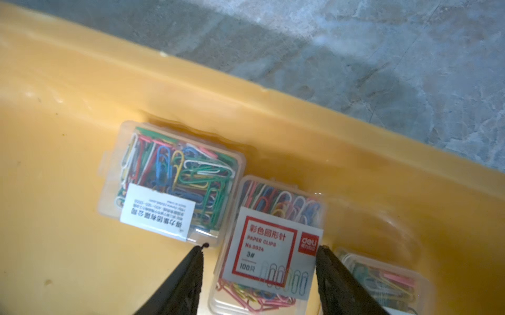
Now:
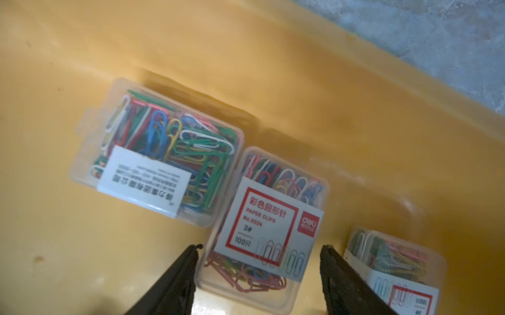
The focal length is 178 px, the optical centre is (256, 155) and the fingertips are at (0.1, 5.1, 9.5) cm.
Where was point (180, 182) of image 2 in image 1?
[186, 211]
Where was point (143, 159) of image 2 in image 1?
[153, 193]
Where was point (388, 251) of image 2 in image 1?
[371, 275]
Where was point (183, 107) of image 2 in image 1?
[184, 140]
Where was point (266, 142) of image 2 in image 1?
[263, 165]
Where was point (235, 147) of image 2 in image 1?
[235, 172]
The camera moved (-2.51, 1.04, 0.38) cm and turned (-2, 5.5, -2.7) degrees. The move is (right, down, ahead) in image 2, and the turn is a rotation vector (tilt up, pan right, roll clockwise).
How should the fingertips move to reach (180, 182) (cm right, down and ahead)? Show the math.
Match in image 1: (186, 211)
Lens distortion: small
Without the rotation = (186, 211) rotated by (2, -5.5, 2.7) degrees = (164, 203)
Shift in y = 203 - 182 = 21 px
Pixels from centre = 203 - 155 = 48 px
Depth = (focal length * move down - pixels from centre * move ahead) / shift = (178 * 1.04 - 48 * 0.38) / 21 = (185.12 - 18.24) / 21 = 166.88 / 21 = 7.9 cm
Right of the camera = (x - centre x) * depth / focal length = (180 - 256) * 7.9 / 178 = -3.4 cm
Down from the camera = (y - centre y) * depth / focal length = (182 - 155) * 7.9 / 178 = 1.2 cm
Offset = (right, down, depth) - fingertips = (-3.4, 1.2, 7.9) - (0.1, 5.1, 9.5) = (-3.5, -3.9, -1.6) cm
Would closing now pinch that exact spot? no
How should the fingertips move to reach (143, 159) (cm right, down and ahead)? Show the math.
Match in image 1: (153, 193)
Lens distortion: small
Without the rotation = (153, 193) rotated by (2, -5.5, 2.7) degrees = (128, 183)
Shift in y = 183 - 159 = 24 px
Pixels from centre = 183 - 155 = 28 px
Depth = (focal length * move down - pixels from centre * move ahead) / shift = (178 * 1.04 - 28 * 0.38) / 24 = (185.12 - 10.64) / 24 = 174.48 / 24 = 7.3 cm
Right of the camera = (x - centre x) * depth / focal length = (143 - 256) * 7.3 / 178 = -4.6 cm
Down from the camera = (y - centre y) * depth / focal length = (159 - 155) * 7.3 / 178 = 0.2 cm
Offset = (right, down, depth) - fingertips = (-4.6, 0.2, 7.3) - (0.1, 5.1, 9.5) = (-4.7, -4.9, -2.2) cm
Would closing now pinch that exact spot? no
